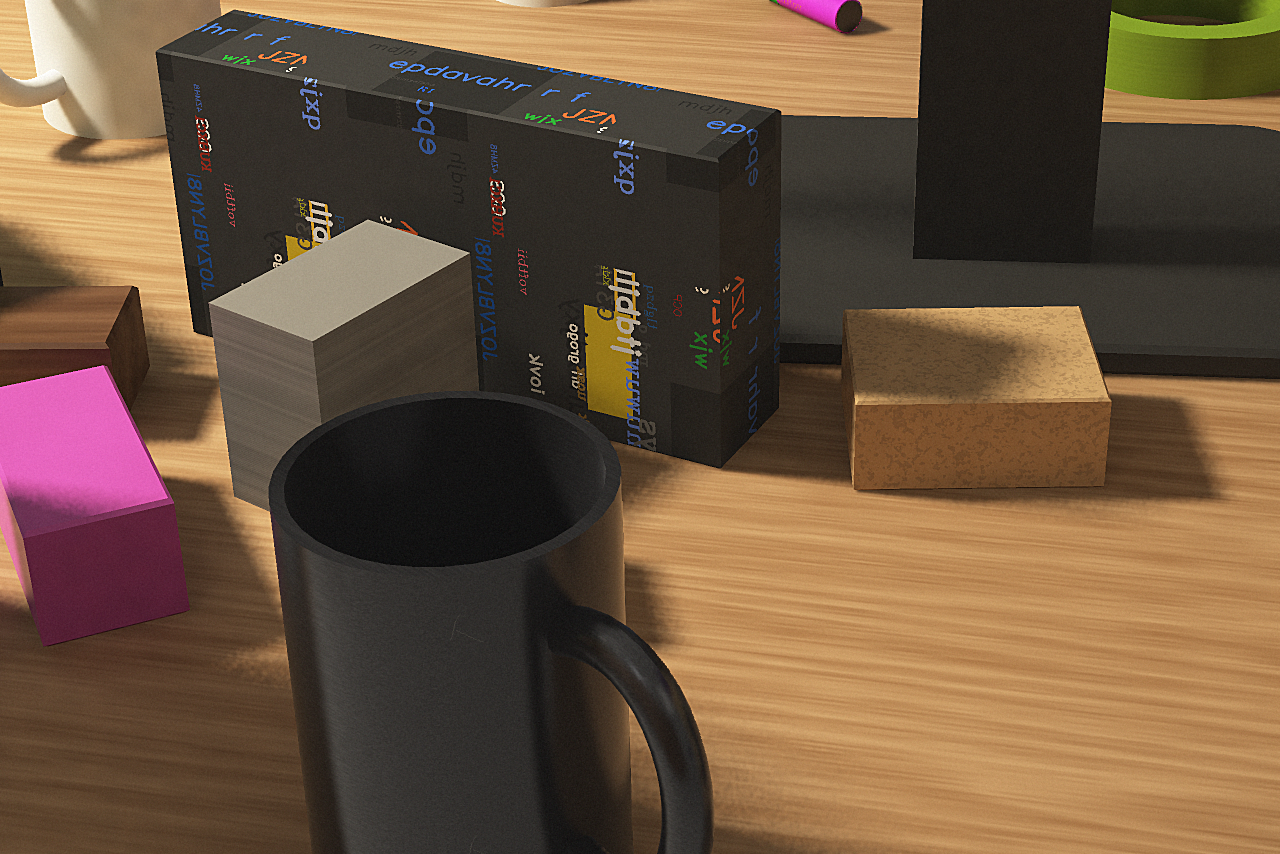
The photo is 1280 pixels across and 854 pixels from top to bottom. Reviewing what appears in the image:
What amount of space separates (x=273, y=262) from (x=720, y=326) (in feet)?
0.489

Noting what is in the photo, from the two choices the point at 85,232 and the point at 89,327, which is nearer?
the point at 89,327

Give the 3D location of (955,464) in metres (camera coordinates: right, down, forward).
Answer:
(0.085, 0.010, 0.625)

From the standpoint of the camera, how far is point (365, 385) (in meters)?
0.607

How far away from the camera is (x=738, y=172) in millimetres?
606

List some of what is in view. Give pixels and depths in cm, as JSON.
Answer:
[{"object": "block", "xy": [85, 509], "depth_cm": 56.7}]

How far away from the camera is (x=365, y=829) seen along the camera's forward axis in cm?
45.7

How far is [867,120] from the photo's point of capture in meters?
0.825

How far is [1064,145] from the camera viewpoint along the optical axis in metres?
0.704

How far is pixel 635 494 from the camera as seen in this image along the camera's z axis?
63.1cm

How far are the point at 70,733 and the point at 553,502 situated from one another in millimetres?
144

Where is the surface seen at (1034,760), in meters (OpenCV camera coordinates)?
(0.090, 0.076, 0.529)

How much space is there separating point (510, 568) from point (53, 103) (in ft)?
1.625

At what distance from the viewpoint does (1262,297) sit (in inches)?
27.60

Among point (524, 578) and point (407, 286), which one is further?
point (407, 286)

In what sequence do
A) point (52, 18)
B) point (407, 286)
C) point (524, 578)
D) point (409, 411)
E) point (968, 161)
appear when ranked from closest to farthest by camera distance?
point (524, 578) → point (409, 411) → point (407, 286) → point (968, 161) → point (52, 18)

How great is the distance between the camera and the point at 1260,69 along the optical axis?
2.816ft

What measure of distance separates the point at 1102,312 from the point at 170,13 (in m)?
0.358
